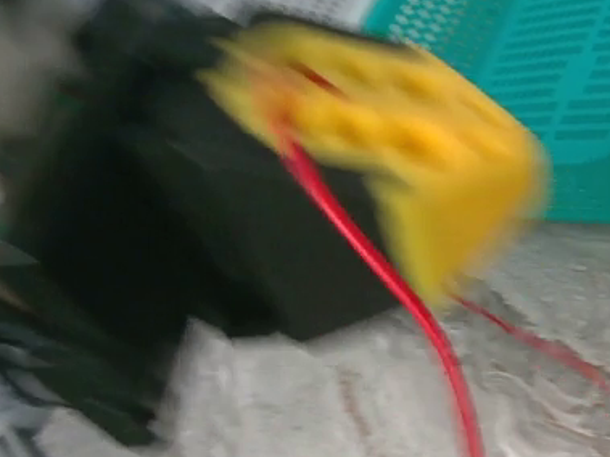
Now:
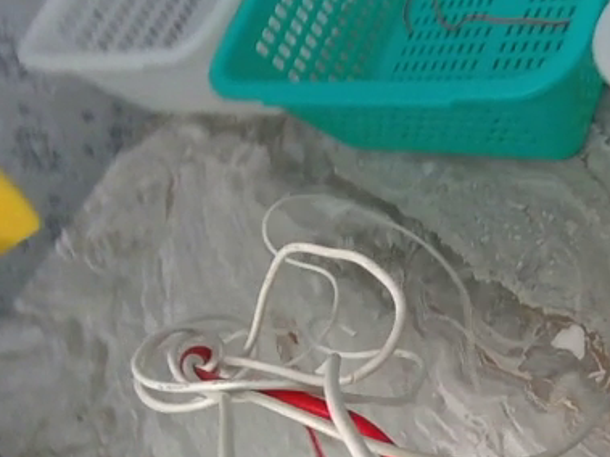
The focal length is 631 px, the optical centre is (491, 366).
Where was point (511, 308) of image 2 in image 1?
[573, 366]
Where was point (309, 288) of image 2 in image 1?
[375, 343]
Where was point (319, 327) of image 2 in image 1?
[383, 382]
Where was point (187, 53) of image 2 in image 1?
hidden
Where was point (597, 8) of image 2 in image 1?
out of view
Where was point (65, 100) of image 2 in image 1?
hidden
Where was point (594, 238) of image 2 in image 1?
out of view
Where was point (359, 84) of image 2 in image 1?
hidden
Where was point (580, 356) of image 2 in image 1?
out of view
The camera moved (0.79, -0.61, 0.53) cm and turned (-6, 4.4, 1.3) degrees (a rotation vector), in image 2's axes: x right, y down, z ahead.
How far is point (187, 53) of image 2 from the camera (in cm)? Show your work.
Same point in image 1: hidden, so can't triangulate
Depth by eye: about 41.1 cm
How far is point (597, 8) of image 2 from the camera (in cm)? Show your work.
Same point in image 1: out of view, so can't triangulate
Depth by eye: about 29.6 cm
